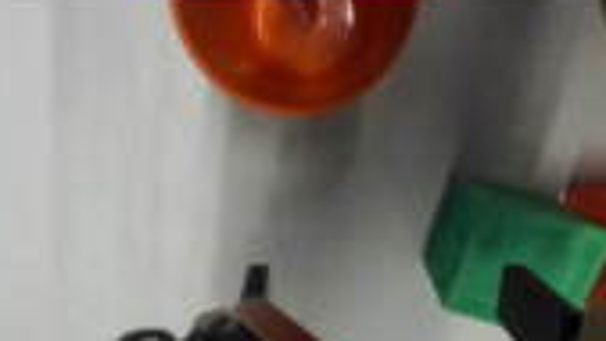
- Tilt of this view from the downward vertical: 11 deg
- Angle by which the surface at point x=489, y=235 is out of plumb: 80 deg
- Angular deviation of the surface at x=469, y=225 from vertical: 4 deg
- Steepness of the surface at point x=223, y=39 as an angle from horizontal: 82 deg
